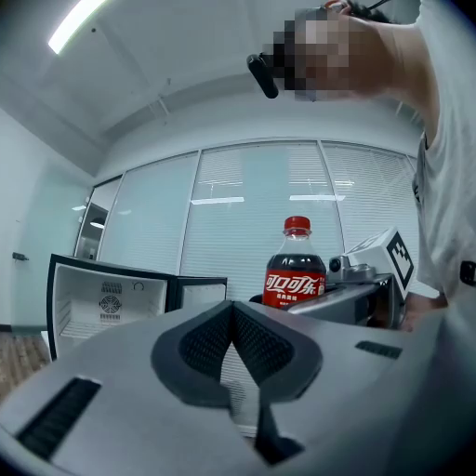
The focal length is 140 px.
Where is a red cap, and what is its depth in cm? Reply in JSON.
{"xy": [294, 222], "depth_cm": 13.4}
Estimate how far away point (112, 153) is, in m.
1.71
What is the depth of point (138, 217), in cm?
117.1
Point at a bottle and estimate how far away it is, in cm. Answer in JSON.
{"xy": [297, 271], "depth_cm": 10.5}
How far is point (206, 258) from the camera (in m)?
0.91
